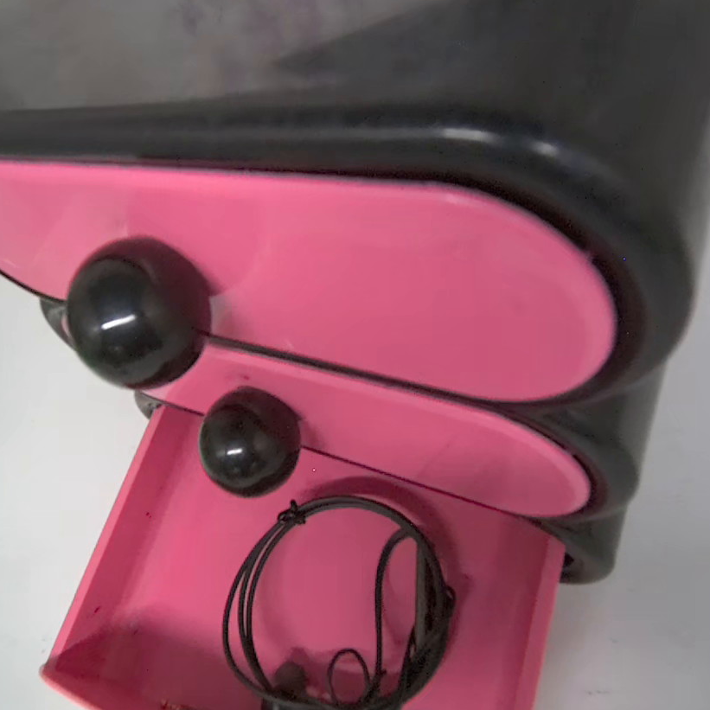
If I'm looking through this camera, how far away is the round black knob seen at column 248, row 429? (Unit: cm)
The round black knob seen at column 248, row 429 sits about 16.6 centimeters away.
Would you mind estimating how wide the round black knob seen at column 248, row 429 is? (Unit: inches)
Around 1.2 inches, I'd say.
